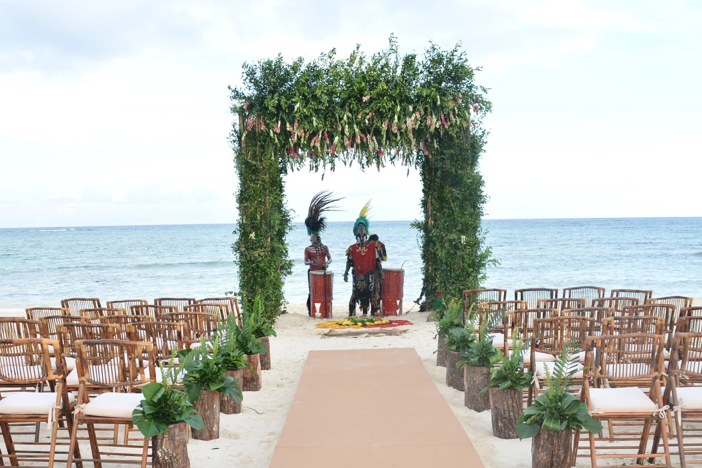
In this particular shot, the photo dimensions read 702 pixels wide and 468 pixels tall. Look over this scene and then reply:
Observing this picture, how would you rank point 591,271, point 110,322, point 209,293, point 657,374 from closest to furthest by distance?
point 657,374 < point 110,322 < point 209,293 < point 591,271

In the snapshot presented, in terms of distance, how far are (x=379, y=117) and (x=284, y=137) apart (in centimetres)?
154

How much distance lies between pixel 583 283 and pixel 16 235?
6469 cm

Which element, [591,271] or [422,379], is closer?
[422,379]

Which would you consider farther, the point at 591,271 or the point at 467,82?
the point at 591,271

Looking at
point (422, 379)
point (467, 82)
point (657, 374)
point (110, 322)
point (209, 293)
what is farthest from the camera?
point (209, 293)

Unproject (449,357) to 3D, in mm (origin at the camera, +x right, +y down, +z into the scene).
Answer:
(1048, 1316, 7028)

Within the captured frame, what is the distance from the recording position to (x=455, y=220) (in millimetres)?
10763

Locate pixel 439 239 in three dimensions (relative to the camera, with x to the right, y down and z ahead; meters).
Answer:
(1.45, 0.09, 10.93)

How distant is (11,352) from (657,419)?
4555 mm

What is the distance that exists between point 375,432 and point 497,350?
170 cm

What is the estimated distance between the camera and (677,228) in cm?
6617

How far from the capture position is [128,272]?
104 ft

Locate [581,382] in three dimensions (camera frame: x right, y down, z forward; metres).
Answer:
(1.85, 1.19, 5.26)

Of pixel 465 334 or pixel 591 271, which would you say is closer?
pixel 465 334

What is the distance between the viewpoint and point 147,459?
445 cm

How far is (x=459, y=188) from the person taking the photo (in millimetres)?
10784

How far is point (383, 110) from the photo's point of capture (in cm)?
1030

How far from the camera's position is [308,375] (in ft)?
21.8

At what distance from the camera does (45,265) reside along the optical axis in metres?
35.7

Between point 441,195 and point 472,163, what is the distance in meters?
0.71

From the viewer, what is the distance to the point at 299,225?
221 ft

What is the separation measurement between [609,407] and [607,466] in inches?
14.3
